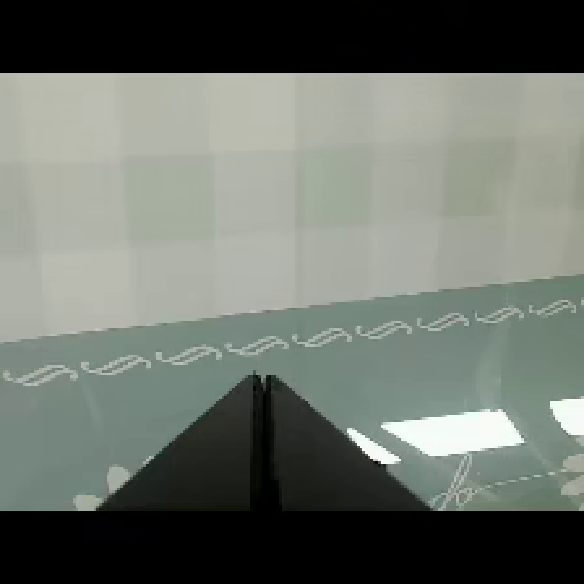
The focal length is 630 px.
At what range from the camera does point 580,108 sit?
12.42 inches

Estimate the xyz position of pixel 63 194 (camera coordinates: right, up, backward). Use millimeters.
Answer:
(-89, 46, -267)

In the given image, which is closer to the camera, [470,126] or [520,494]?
[470,126]

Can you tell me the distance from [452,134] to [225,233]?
120mm

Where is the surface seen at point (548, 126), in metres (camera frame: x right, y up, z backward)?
(0.139, 0.088, -0.315)

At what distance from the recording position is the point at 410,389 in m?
0.351

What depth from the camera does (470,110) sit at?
30.1cm

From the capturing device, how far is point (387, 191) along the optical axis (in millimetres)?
305

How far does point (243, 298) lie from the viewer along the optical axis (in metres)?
0.306

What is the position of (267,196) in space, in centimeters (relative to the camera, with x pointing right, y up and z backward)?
(-0.2, 4.9, -29.1)

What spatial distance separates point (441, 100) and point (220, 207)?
4.59 inches

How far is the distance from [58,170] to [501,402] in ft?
0.905

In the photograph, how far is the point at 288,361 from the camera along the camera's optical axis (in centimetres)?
32.4

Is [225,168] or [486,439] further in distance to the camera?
[486,439]

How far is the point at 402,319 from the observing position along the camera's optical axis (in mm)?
334

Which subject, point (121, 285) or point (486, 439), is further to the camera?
point (486, 439)

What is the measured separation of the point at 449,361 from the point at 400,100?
146 millimetres

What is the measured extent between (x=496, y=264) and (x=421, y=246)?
0.048 m

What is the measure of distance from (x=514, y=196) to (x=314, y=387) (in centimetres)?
14.4

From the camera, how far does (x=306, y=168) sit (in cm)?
29.1

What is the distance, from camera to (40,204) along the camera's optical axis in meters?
0.266
